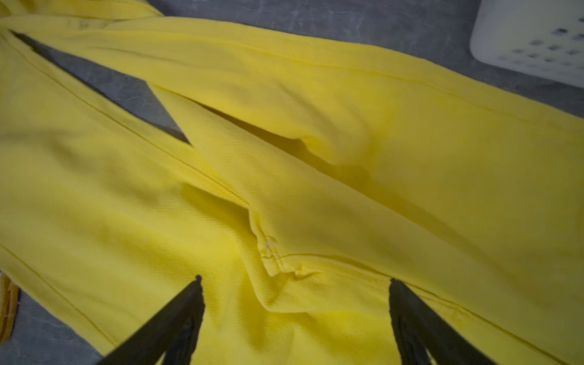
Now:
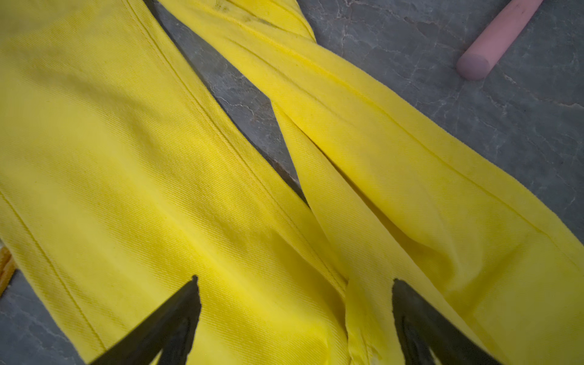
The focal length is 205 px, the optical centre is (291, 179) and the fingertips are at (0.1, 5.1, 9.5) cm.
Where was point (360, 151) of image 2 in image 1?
[223, 86]
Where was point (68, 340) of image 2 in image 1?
[68, 326]
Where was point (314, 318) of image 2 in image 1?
[231, 239]
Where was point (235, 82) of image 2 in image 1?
[124, 82]
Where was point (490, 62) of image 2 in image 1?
out of view
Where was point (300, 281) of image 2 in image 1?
[214, 213]
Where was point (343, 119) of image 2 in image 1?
[203, 67]
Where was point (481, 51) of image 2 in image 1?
out of view
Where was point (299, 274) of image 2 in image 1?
[212, 208]
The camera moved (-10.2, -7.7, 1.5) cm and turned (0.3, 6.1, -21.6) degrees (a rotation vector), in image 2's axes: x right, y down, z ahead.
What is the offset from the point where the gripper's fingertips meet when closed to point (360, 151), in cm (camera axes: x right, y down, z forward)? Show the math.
Match in image 1: (223, 86)
Lens distortion: small
With the camera's turn undone = (223, 86) rotated by (-0.3, -6.1, 21.6) degrees = (239, 61)
Shift in x = 239 − 360 = -121 px
Pixels from centre = 239 − 291 = -52 px
Depth = (focal length × move right − pixels from centre × move ahead) / shift = (205 × (-10.2) − (-52) × 1.5) / (-121) = (-2091 − (-78)) / (-121) = -2013 / (-121) = 16.6 cm
Right of the camera ≈ 5.6 cm
Down from the camera ≈ -2.1 cm
From the fingertips = (right, down, depth) − fingertips = (5.6, -2.1, 16.6) − (0.1, 5.1, 9.5) = (5.5, -7.2, 7.1) cm
Between the fingers? no
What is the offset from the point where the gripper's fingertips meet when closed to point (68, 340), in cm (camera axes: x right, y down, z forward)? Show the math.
Match in image 1: (68, 326)
Lens distortion: small
With the camera's turn undone = (68, 326) rotated by (-0.3, -6.1, 21.6) degrees = (-35, 239)
Shift in x = -35 − 68 = -103 px
Pixels from centre = -35 − 291 = -326 px
Depth = (focal length × move right − pixels from centre × move ahead) / shift = (205 × (-10.2) − (-326) × 1.5) / (-103) = (-2091 − (-489)) / (-103) = -1602 / (-103) = 15.6 cm
Right of the camera ≈ -17.1 cm
Down from the camera ≈ 11.5 cm
From the fingertips = (right, down, depth) − fingertips = (-17.1, 11.5, 15.6) − (0.1, 5.1, 9.5) = (-17.2, 6.4, 6.1) cm
Between the fingers? no
